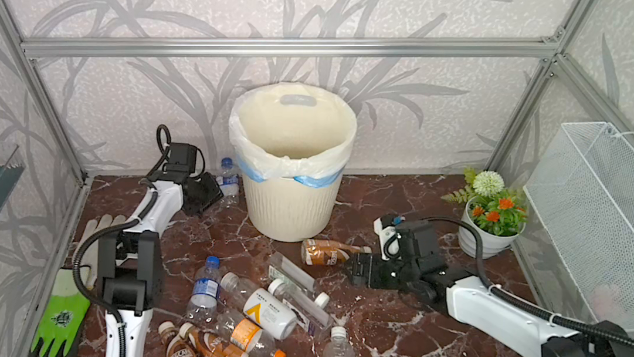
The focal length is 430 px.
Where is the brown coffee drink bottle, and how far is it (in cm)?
(314, 252), 100.2 cm
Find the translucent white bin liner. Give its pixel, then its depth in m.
(281, 129), 1.052 m
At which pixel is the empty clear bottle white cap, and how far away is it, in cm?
(339, 349), 85.1 cm
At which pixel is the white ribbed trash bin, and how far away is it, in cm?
(292, 155), 85.7 cm
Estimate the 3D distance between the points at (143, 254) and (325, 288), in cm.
47.7
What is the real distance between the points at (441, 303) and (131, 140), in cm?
90.7
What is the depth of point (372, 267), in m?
0.82
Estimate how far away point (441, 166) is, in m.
1.29
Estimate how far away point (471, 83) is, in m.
1.08
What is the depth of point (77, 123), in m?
1.15
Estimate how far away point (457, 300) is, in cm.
63.0
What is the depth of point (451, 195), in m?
1.05
